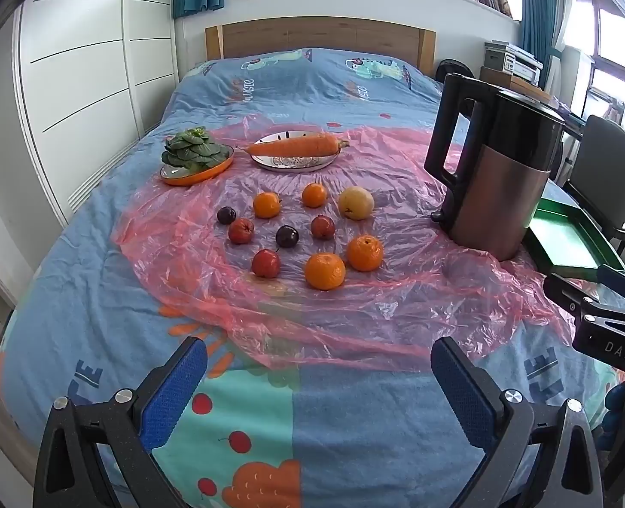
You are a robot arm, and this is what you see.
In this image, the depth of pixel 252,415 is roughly 19 cm.
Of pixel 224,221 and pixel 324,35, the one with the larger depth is pixel 324,35.
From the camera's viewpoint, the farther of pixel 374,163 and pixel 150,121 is pixel 150,121.
